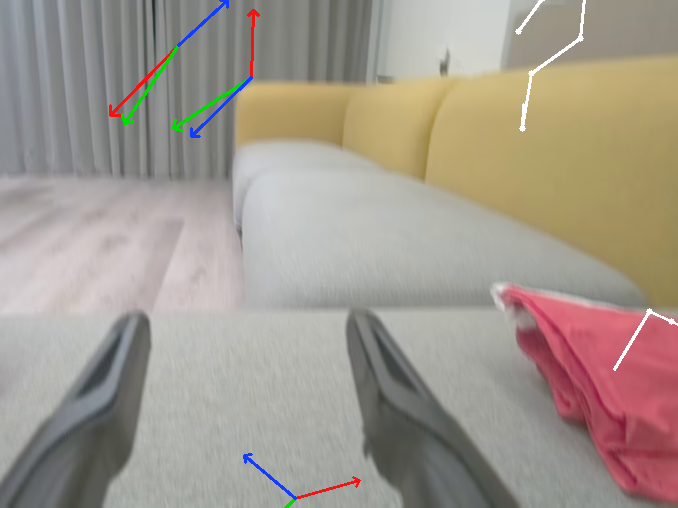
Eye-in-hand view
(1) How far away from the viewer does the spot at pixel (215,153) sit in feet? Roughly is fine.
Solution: About 12 ft
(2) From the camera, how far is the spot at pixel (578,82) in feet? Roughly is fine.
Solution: About 4 ft
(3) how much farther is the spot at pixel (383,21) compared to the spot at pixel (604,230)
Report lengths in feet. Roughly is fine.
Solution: About 8 ft
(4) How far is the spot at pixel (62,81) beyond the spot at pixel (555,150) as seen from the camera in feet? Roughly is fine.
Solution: About 7 ft
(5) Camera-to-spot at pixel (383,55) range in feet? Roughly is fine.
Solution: About 11 ft
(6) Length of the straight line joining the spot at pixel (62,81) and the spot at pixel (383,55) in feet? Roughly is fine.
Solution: About 7 ft
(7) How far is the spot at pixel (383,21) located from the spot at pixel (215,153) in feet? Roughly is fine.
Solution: About 5 ft
